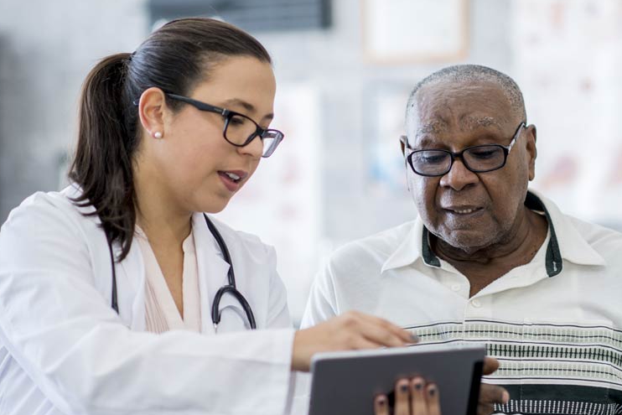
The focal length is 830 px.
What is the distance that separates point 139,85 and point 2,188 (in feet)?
8.60

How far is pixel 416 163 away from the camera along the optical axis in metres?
1.73

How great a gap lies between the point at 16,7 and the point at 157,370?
124 inches

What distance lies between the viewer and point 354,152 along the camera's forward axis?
354 centimetres

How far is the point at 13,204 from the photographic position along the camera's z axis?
3.87m

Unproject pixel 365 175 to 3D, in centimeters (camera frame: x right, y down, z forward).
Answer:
(23, -14, 354)

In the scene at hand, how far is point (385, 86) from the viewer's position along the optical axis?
3.50 meters

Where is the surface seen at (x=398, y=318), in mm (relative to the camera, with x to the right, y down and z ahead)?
(187, 237, 1775)

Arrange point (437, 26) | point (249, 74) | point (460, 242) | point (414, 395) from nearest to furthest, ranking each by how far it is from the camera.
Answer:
point (414, 395), point (249, 74), point (460, 242), point (437, 26)

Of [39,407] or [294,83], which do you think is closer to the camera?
[39,407]

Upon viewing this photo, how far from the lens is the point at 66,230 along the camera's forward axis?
1.37 m

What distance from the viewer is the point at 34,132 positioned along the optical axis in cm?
387

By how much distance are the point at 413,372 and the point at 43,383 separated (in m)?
0.55

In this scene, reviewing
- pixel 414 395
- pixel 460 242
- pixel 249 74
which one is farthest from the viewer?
pixel 460 242

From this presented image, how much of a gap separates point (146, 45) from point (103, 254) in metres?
0.40

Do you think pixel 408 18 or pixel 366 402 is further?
pixel 408 18

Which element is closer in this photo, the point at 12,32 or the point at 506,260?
the point at 506,260

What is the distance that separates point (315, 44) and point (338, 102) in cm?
27

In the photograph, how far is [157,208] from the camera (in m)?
1.54

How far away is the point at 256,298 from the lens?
1.61 metres

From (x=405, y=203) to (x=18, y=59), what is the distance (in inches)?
74.5

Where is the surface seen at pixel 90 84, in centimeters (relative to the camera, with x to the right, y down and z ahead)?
(-41, -23, 156)

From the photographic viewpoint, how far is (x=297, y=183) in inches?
141
